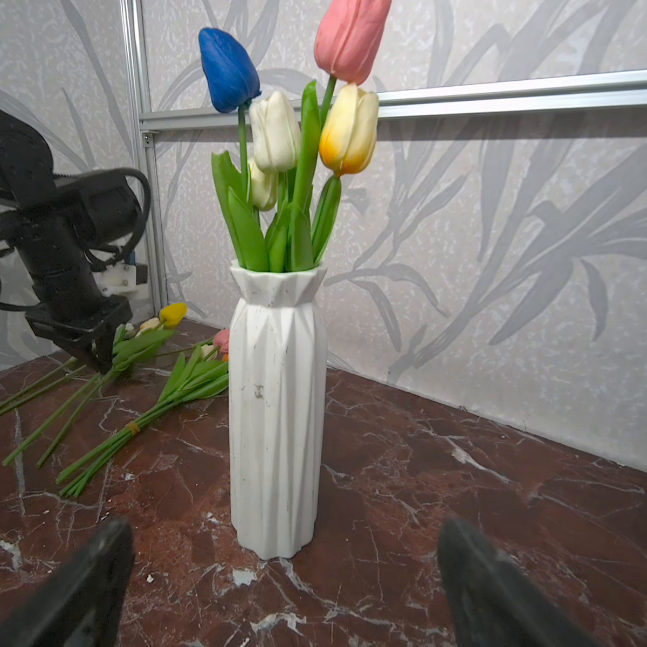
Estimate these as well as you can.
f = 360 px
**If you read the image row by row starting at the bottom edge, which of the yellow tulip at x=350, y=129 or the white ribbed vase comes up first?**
the white ribbed vase

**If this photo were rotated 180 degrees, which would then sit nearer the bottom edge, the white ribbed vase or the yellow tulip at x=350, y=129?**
the yellow tulip

